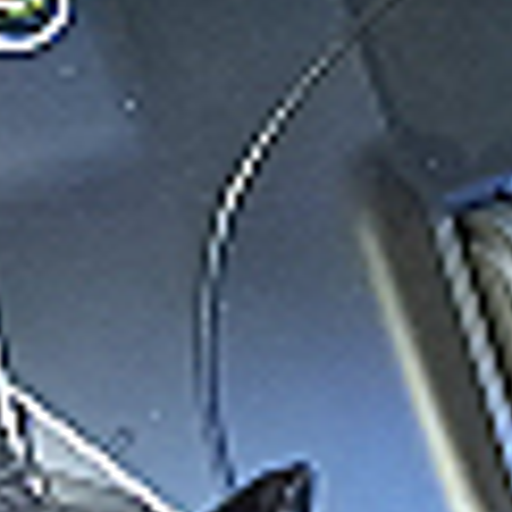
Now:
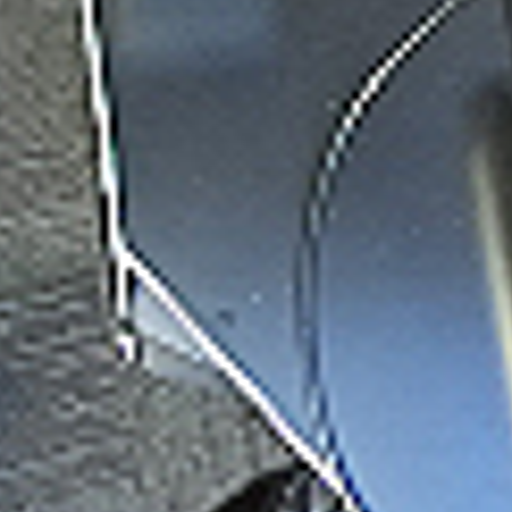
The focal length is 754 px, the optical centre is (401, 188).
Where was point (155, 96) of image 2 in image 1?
[22, 218]
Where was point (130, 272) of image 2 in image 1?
[18, 407]
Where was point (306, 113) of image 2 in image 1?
[183, 210]
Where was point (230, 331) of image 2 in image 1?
[132, 450]
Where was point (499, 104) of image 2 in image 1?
[377, 170]
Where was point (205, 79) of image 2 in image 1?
[73, 193]
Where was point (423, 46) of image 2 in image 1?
[291, 123]
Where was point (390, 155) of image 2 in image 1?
[275, 238]
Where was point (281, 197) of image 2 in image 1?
[168, 299]
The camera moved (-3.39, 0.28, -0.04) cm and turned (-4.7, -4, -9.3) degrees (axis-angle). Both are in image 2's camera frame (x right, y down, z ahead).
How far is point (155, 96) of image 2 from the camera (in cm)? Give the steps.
In image 1: (22, 218)
Lens distortion: small
With the camera's turn undone = (22, 218) rotated by (4.7, 4, 9.3) degrees = (90, 101)
Disparity in x = 90 − 155 = -65 px
Pixels from centre = 90 − 401 = -311 px
Depth = (focal length × move right − pixels from centre × move ahead) / disparity = (754 × (-3.39) − (-311) × (-0.04)) / (-65) = (-2556.06 − 12.44) / (-65) = -2568.5 / (-65) = 39.5 cm
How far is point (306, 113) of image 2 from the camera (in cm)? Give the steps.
In image 1: (183, 210)
Lens distortion: small
With the camera's turn undone = (183, 210) rotated by (4.7, 4, 9.3) degrees = (243, 118)
Disparity in x = 243 − 306 = -63 px
Pixels from centre = 243 − 401 = -158 px
Depth = (focal length × move right − pixels from centre × move ahead) / disparity = (754 × (-3.39) − (-158) × (-0.04)) / (-63) = (-2556.06 − 6.32) / (-63) = -2562.38 / (-63) = 40.7 cm
